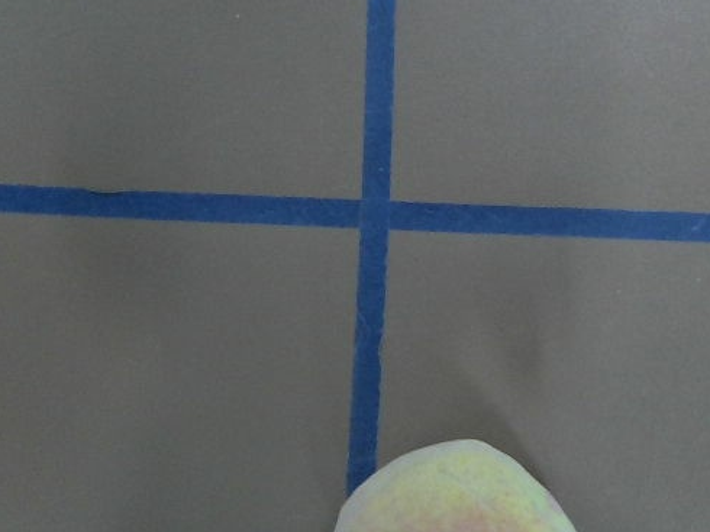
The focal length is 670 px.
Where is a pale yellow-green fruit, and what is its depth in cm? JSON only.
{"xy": [454, 510], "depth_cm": 16.9}
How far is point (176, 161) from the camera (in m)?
0.233
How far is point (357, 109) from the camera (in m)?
0.231
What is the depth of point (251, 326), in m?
0.229
